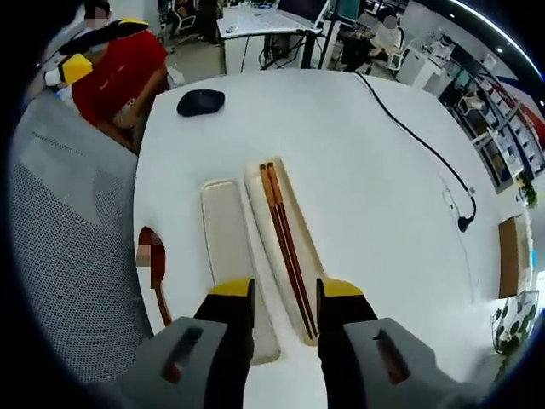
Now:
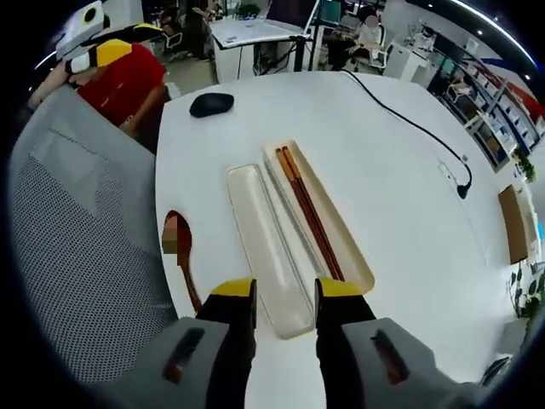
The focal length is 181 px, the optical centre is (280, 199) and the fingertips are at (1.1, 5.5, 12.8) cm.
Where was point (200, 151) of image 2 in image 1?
[181, 157]
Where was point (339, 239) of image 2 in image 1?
[312, 272]
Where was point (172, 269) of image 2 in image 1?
[146, 287]
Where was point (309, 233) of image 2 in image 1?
[281, 262]
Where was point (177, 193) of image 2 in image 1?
[153, 204]
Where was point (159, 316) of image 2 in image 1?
[134, 315]
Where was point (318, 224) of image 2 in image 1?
[293, 255]
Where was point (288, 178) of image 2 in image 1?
[268, 201]
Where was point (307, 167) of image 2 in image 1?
[290, 190]
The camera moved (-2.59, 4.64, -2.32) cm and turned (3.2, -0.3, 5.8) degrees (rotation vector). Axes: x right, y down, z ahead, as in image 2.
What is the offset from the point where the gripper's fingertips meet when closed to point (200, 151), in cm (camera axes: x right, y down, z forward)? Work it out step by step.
Match in image 1: (181, 157)
Lens distortion: noticeable, but triangulation still works here
Without the rotation = (181, 157) rotated by (-3.2, 0.3, -5.8) degrees = (180, 178)
Disparity in y = 178 − 151 = 27 px
Pixels from centre = 178 − 199 = -21 px
Depth = (focal length × move down − pixels from centre × move ahead) / disparity = (181 × 4.64 − (-21) × (-2.32)) / 27 = (839.84 − 48.72) / 27 = 791.12 / 27 = 29.3 cm
Right of the camera ≈ -14.4 cm
Down from the camera ≈ -8.7 cm
Offset = (right, down, depth) − fingertips = (-14.4, -8.7, 29.3) − (1.1, 5.5, 12.8) = (-15.5, -14.2, 16.5) cm
Between the fingers? no
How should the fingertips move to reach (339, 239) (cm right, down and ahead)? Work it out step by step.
Match in image 1: (312, 272)
Lens distortion: too large to triangulate
Estimated depth ≈ 21.8 cm
Right of the camera ≈ 7.4 cm
Down from the camera ≈ 5.0 cm
Offset = (right, down, depth) − fingertips = (7.4, 5.0, 21.8) − (1.1, 5.5, 12.8) = (6.3, -0.5, 9.0) cm
Between the fingers? no
